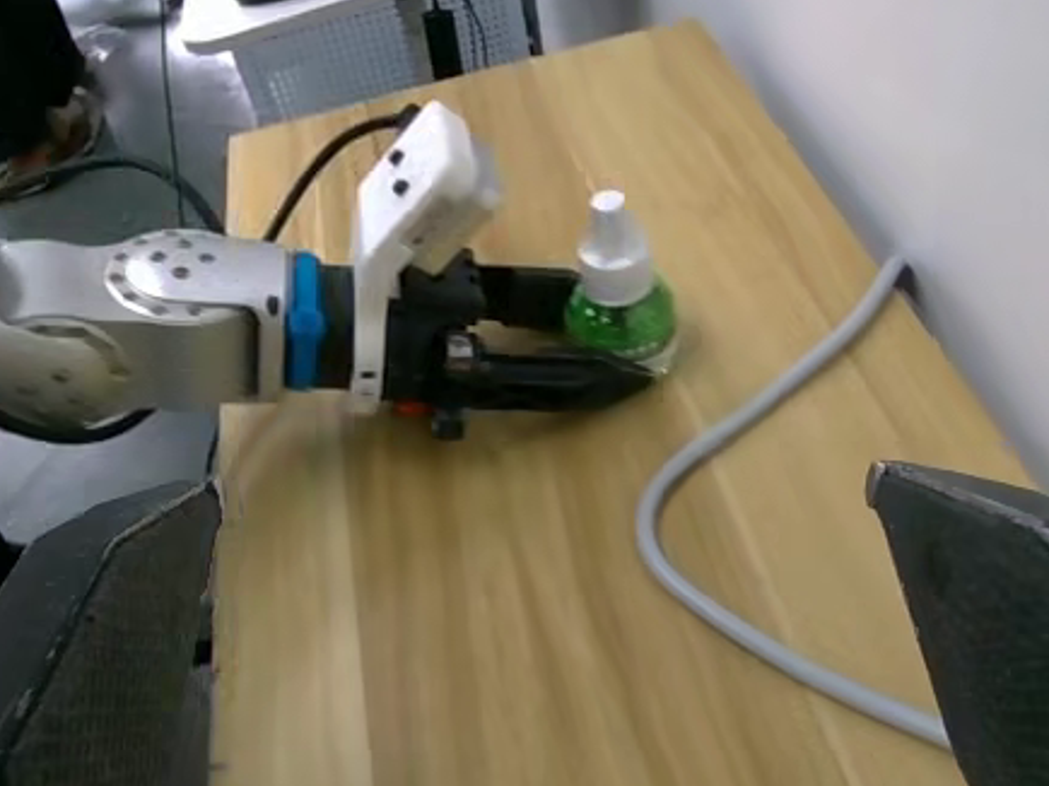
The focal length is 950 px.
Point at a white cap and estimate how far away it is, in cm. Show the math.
Pixel: (611, 256)
Edges: (617, 191), (617, 304)
Apparent size = 304 - 191 = 113 px
Real size: about 4.6 cm
Distance = focal length * real size / apparent size = 950 * 4.6 / 113 = 38.7 cm
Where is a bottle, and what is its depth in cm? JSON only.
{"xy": [623, 304], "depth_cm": 38.9}
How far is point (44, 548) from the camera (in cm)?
8.0
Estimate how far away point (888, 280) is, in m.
0.415
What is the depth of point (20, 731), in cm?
6.0
